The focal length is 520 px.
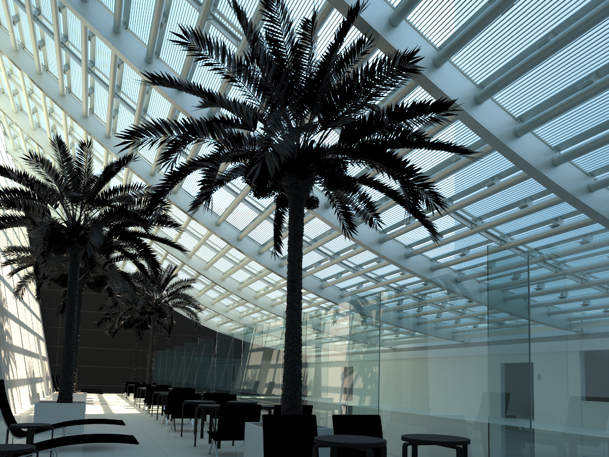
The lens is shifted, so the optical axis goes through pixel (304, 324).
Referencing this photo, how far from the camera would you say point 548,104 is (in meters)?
8.72

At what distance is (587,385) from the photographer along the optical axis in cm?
444

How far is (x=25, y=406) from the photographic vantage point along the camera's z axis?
1863 cm

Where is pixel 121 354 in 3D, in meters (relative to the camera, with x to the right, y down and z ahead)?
(-12.51, 2.04, 35.46)

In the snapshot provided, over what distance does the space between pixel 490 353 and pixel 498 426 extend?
2.24ft

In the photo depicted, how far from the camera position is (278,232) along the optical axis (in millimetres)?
9688

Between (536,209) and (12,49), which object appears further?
(12,49)

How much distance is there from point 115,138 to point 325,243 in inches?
334

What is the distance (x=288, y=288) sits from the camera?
25.7 ft

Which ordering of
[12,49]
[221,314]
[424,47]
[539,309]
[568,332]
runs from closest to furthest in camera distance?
1. [568,332]
2. [539,309]
3. [424,47]
4. [12,49]
5. [221,314]

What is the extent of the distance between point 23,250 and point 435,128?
13025 mm

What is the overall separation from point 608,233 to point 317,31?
6937 mm

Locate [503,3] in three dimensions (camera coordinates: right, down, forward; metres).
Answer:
(2.73, -4.41, 7.12)

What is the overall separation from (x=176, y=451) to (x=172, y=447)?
1.80 ft

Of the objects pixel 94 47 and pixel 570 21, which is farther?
pixel 94 47

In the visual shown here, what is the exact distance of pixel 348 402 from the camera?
7.41 meters

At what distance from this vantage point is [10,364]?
16.5 metres

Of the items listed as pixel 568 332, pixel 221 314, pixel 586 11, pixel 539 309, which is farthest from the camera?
pixel 221 314

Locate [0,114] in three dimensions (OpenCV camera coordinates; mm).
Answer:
(-15142, -10472, 25810)

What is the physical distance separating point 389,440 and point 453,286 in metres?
2.40

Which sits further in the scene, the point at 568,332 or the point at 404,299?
the point at 404,299

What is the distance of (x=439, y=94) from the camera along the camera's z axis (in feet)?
28.4

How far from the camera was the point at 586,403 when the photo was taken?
4.44 m
